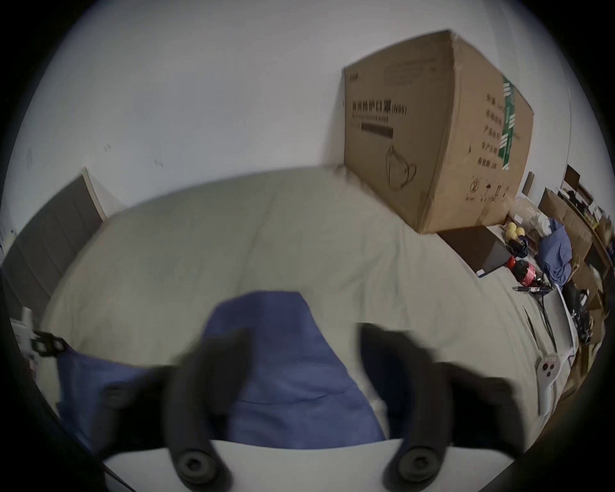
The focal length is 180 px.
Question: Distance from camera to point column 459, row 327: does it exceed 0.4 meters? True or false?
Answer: false

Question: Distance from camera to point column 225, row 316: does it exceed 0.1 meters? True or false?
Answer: true

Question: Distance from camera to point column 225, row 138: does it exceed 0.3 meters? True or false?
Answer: true

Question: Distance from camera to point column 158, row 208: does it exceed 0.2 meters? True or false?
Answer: true

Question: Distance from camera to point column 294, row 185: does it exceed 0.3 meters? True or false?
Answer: true

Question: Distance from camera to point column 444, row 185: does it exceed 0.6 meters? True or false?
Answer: false

